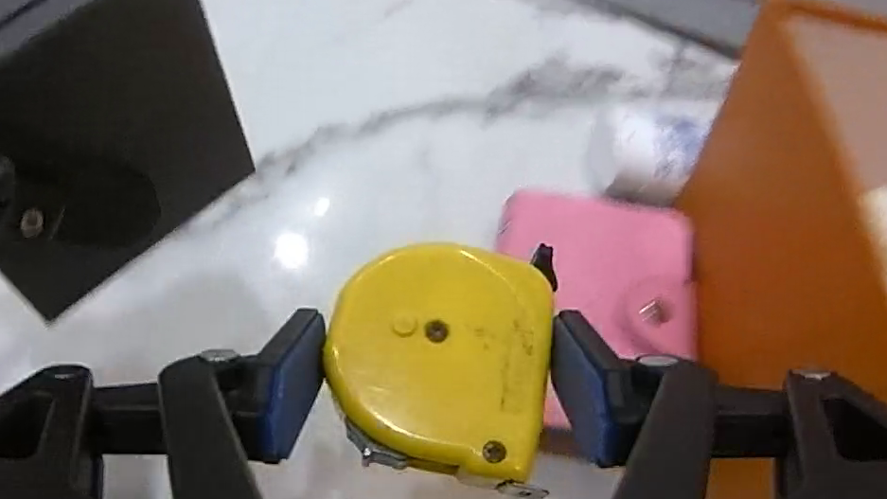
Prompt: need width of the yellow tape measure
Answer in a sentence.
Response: I'd estimate 39 millimeters.

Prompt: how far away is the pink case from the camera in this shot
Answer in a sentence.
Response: It's about 254 millimeters away.

